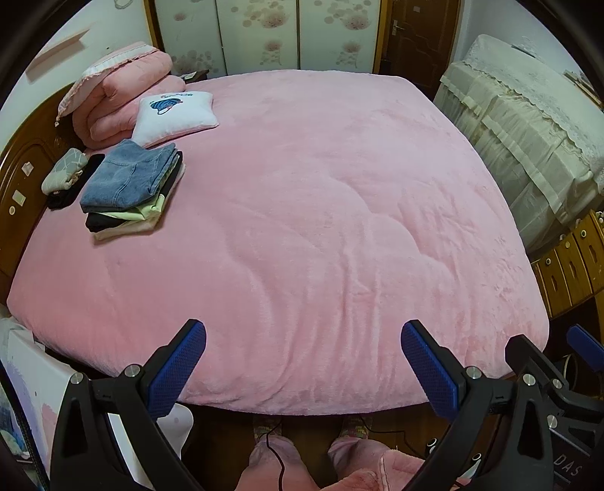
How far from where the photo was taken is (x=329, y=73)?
43.70 inches

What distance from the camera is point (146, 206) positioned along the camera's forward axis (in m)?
0.498

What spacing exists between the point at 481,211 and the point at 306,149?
585 millimetres

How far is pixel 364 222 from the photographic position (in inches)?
20.76

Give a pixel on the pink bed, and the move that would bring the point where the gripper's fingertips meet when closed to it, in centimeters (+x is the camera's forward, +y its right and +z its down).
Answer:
(321, 227), offset (38.9, 5.0, -10.1)

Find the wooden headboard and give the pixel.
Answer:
[19,178]

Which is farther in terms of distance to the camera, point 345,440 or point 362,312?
point 345,440

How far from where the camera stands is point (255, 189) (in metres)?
0.584

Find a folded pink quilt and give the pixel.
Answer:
[121, 98]

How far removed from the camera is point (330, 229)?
20.31 inches

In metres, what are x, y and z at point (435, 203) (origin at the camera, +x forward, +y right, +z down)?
(0.555, 0.383, -0.148)

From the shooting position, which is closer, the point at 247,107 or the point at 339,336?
the point at 339,336

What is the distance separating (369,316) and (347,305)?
0.049m

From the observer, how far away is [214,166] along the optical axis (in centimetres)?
64.5

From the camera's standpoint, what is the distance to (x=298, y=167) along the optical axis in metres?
0.622

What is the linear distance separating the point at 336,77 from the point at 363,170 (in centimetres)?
93.1

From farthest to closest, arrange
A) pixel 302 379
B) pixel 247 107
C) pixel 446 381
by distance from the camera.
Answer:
1. pixel 247 107
2. pixel 302 379
3. pixel 446 381

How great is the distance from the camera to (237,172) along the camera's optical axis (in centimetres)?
62.3

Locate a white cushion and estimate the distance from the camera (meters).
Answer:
[174,115], 0.708 meters

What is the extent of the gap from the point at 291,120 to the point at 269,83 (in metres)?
0.542

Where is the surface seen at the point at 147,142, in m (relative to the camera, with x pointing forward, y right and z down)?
(0.686, -0.603, -0.452)
